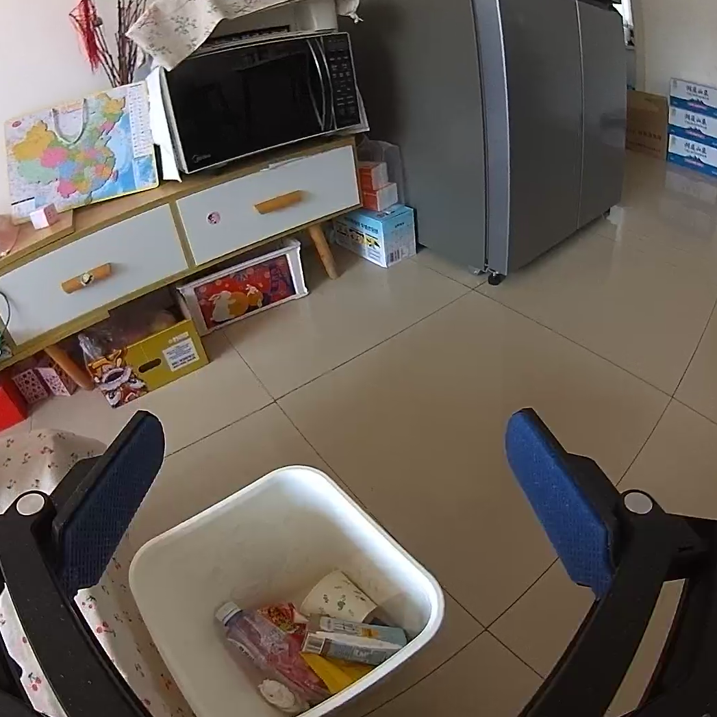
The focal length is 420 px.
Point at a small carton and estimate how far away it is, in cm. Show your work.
Pixel: (384, 239)
Edge pixels: (371, 211), (379, 265)
Span in the image = sqrt((379 - 371)^2 + (265 - 211)^2) = 55 px
Real span ≈ 16.4 cm
Distance = focal length * real span / span in the image = 420 * 16.4 / 55 = 125.2 cm
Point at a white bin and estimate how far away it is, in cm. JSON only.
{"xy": [259, 548], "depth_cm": 40.4}
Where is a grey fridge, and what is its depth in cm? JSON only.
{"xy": [491, 47], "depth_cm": 76.3}
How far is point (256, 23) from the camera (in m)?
0.82
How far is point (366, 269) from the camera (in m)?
1.26
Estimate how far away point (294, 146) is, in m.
0.99
